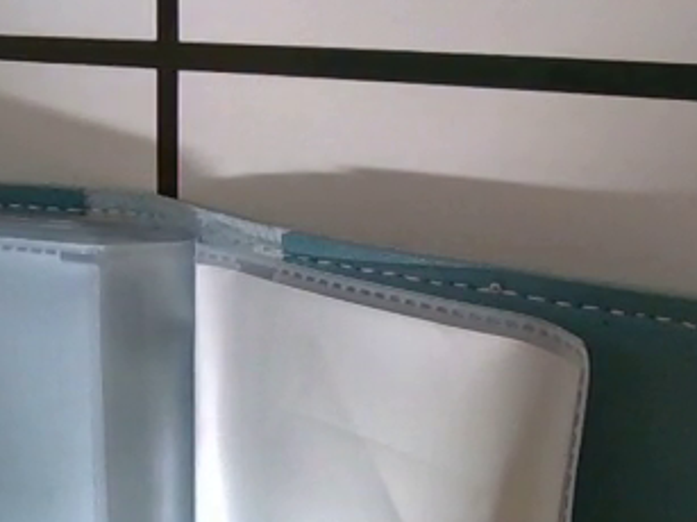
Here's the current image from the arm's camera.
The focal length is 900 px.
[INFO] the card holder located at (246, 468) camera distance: 4.6 in
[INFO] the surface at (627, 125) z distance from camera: 3.9 in
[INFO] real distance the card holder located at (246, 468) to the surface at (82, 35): 2.7 in
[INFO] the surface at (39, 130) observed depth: 5.8 in
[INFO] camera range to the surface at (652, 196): 3.9 in
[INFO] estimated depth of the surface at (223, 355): 4.6 in
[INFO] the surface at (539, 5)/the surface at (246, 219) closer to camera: the surface at (539, 5)
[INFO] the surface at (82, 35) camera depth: 5.5 in
